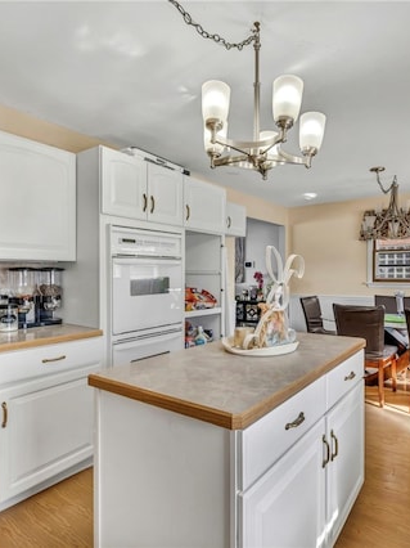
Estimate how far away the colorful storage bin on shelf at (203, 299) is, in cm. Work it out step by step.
Opposite edges: (184, 299), (217, 299)
Physical size ~ 31.9 cm
Apparent size = 217 - 184 = 33 px
Focal length ~ 360 px
Depth = focal length * physical size / apparent size = 360 * 31.9 / 33 = 348.0 cm
